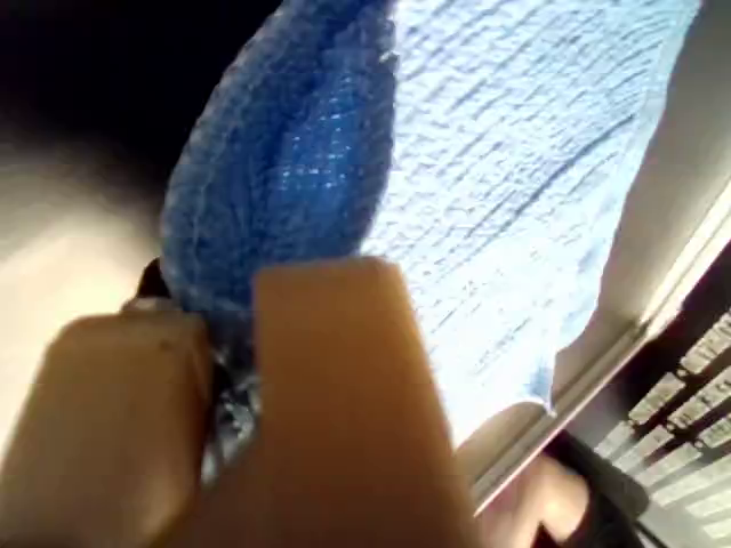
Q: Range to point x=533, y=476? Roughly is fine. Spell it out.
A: one thousand eighteen millimetres
